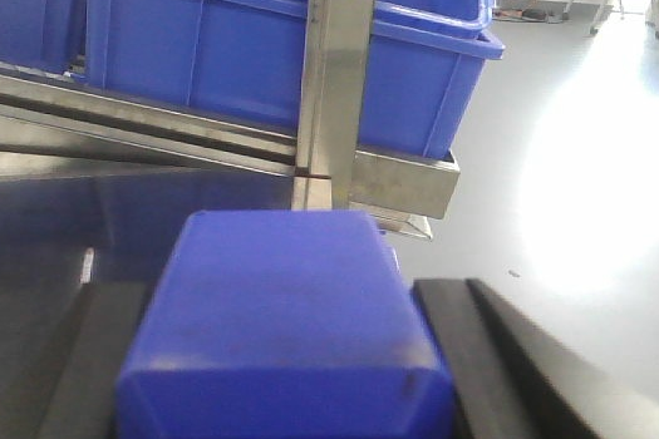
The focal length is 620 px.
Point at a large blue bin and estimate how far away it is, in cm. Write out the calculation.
Position in the image: (285, 356)
Endpoints: (133, 343), (433, 343)
Size in pixels = 433 - 133 = 300 px
True size: about 3.9 cm
Distance from the camera = focal length * true size / size in pixels = 620 * 3.9 / 300 = 8.1 cm
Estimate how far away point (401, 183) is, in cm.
75.5
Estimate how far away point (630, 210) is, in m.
2.281
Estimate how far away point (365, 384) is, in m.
0.075
